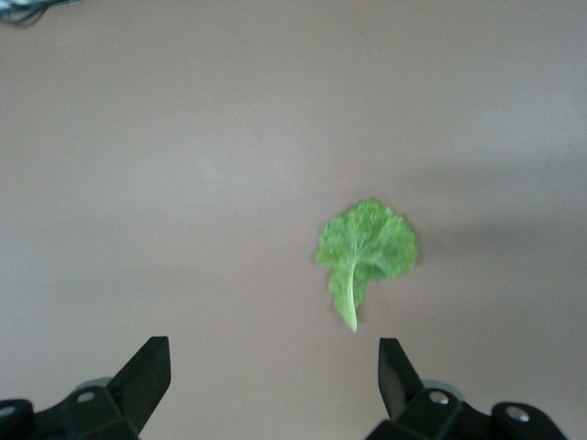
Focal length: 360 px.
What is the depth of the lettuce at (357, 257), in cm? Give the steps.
Physical size ≈ 14.1 cm
Opposite edges: (328, 290), (397, 214)
Apparent size = sqrt((397 - 328)^2 + (290 - 214)^2) = 103 px
Distance from the camera = focal length * physical size / apparent size = 360 * 14.1 / 103 = 49.3 cm
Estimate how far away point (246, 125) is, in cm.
48.5
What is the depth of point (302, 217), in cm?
49.1
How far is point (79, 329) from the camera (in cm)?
56.9
